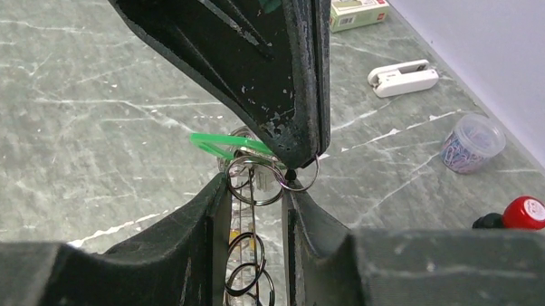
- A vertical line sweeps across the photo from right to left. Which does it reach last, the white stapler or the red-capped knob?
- the white stapler
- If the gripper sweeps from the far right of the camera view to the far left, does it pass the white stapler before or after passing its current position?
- before
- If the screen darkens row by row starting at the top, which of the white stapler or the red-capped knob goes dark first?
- the white stapler
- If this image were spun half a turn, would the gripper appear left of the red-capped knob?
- no
